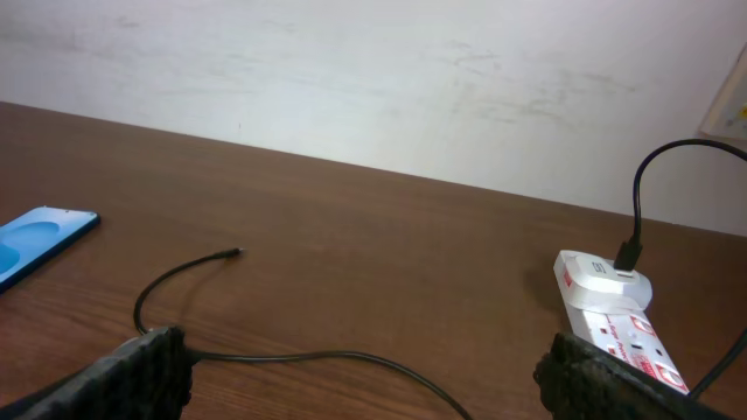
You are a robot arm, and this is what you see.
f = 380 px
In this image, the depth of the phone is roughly 38.0 cm.
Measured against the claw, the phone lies left.
